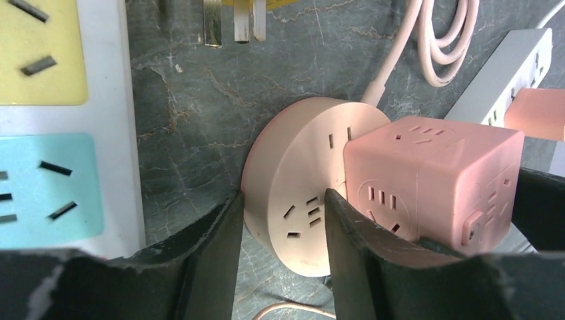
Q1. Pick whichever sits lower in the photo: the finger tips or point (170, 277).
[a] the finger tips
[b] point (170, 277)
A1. [b] point (170, 277)

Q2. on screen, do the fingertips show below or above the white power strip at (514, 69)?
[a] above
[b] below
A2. [b] below

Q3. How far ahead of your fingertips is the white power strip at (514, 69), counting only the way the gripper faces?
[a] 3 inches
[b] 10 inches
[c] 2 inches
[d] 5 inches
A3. [d] 5 inches

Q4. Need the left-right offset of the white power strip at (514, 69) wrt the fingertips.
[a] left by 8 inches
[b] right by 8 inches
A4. [b] right by 8 inches

